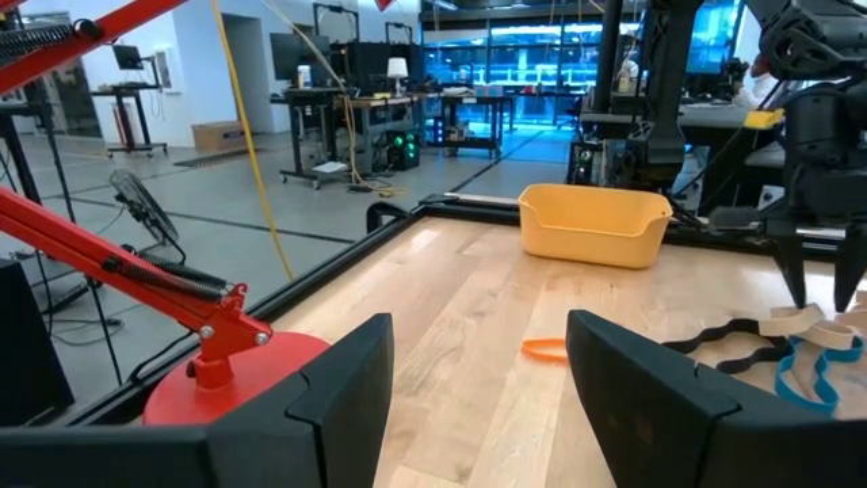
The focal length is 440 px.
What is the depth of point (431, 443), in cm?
30.9
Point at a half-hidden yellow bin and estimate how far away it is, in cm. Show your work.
Pixel: (606, 239)
Endpoints: (520, 218), (664, 232)
Size in the image = √((664 − 520)² + (232 − 218)²) = 145 px
Real size ≈ 18.6 cm
Depth = focal length × real size / size in the image = 440 × 18.6 / 145 = 56.4 cm
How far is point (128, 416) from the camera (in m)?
0.324
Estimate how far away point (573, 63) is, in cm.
465.5
